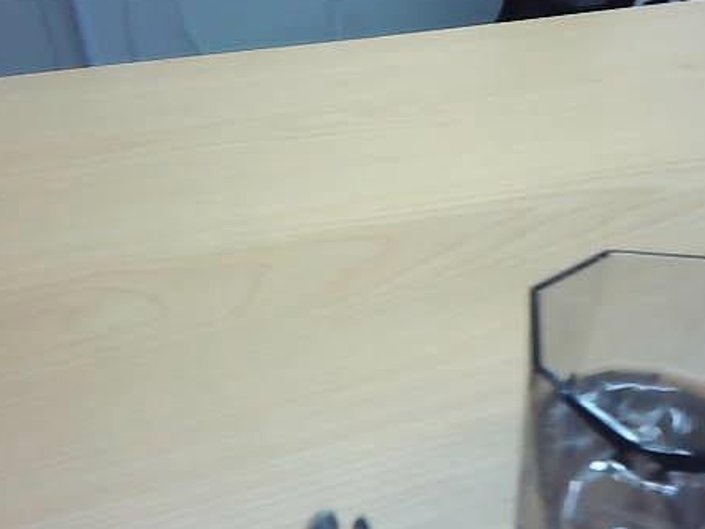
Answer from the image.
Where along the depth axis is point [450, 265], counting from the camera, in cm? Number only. 38.3
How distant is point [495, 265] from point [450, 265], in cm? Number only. 2.4
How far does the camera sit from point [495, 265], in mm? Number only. 381
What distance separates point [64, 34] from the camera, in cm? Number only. 171.5
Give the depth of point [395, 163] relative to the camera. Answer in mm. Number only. 486
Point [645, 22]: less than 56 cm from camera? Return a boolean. false
